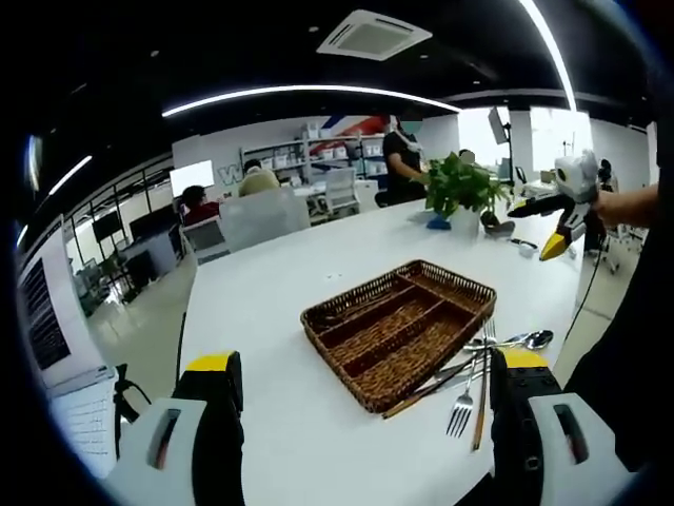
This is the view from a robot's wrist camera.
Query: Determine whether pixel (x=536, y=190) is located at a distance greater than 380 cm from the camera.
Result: no
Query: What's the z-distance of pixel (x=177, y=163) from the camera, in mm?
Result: 4110 mm
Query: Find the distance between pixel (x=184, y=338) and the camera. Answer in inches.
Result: 16.9 in
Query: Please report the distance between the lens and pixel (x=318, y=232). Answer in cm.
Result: 111.5 cm
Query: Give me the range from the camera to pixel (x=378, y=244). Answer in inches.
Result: 34.3 in
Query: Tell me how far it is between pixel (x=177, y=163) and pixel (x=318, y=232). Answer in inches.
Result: 237.7 in
